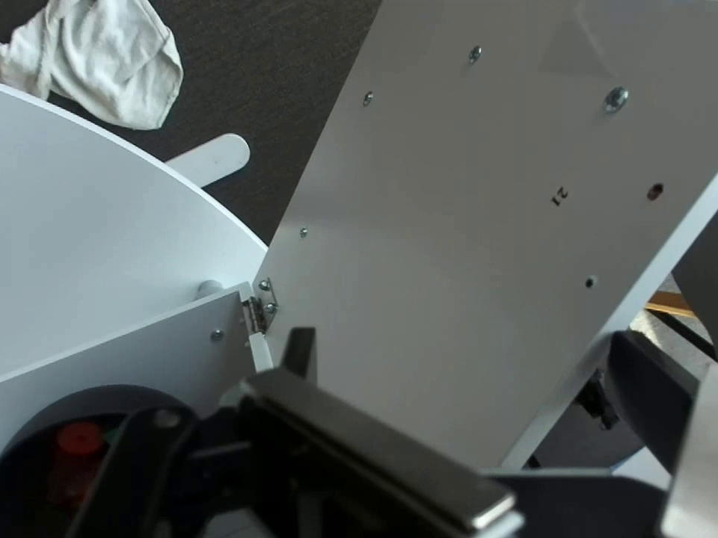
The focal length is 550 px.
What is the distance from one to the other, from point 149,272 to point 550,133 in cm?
41.9

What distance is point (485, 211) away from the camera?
207 millimetres

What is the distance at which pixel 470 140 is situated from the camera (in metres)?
0.23

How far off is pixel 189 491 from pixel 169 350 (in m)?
0.38

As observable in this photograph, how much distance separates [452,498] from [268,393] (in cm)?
4.5

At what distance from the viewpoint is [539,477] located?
0.09m

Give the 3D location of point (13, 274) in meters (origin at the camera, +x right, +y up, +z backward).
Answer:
(-0.298, -0.005, -0.475)

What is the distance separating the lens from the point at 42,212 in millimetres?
460

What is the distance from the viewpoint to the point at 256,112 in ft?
4.24

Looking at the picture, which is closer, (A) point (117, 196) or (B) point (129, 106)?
(A) point (117, 196)

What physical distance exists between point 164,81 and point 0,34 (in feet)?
0.98

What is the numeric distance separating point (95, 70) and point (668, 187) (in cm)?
116.0

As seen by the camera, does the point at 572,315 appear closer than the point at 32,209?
Yes

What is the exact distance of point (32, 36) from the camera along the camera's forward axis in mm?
1027

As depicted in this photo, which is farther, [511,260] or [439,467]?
[511,260]

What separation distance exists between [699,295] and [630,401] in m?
0.96

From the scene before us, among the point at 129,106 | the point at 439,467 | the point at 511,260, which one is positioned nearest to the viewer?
the point at 439,467

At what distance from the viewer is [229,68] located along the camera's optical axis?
1.23 m

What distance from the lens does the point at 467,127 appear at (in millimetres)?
230

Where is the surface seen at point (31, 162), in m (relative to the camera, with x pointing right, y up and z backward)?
(-0.262, 0.085, -0.440)

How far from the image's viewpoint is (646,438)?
0.462 feet

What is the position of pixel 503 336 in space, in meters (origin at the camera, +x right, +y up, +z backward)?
(0.049, -0.023, -0.184)

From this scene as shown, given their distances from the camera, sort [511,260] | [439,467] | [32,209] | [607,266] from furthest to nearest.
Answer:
[32,209] > [511,260] > [607,266] > [439,467]
